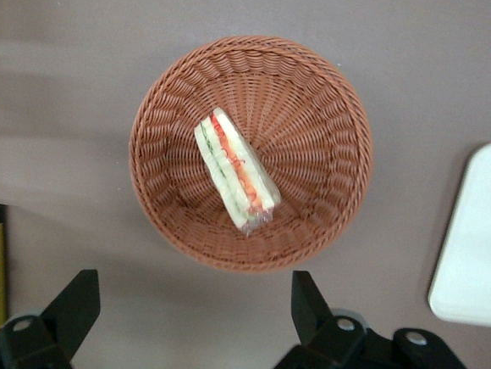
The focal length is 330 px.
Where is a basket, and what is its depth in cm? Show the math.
Position in the image: (334, 131)
Edges: (129, 154), (371, 154)
Size in the image = 371 - 129 = 242 px
True size ~ 29.0 cm
Depth = focal length * true size / size in the image = 330 * 29.0 / 242 = 39.5 cm
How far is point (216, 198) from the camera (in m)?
0.453
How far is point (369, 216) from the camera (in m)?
0.464
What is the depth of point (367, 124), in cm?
37.6
